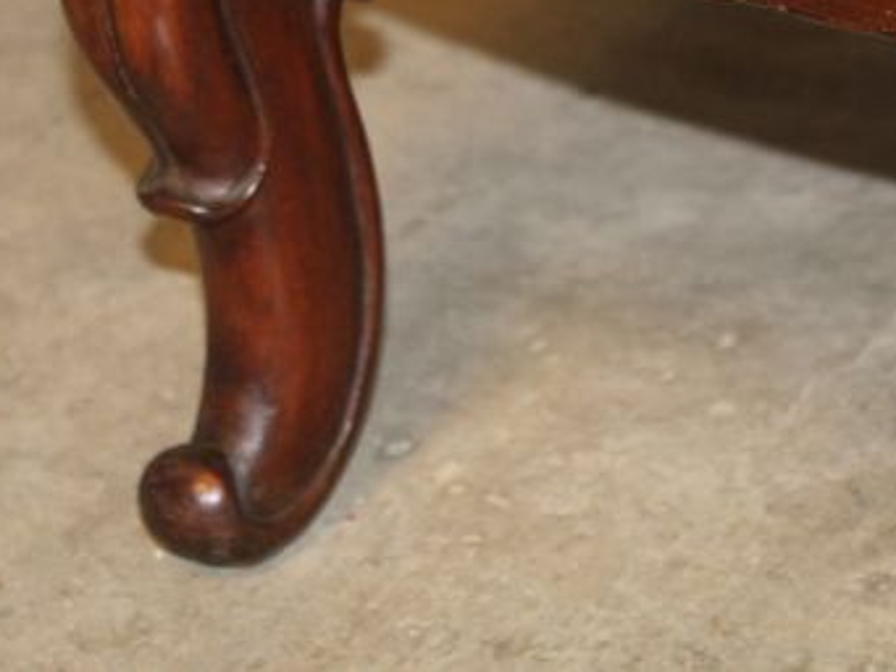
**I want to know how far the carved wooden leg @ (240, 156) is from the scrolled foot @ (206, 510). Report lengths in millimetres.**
Estimated: 93 millimetres.

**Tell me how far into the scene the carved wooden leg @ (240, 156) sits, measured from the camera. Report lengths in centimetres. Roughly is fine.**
103 centimetres or so.

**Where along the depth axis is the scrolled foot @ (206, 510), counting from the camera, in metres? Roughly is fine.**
Depth: 1.04 metres.

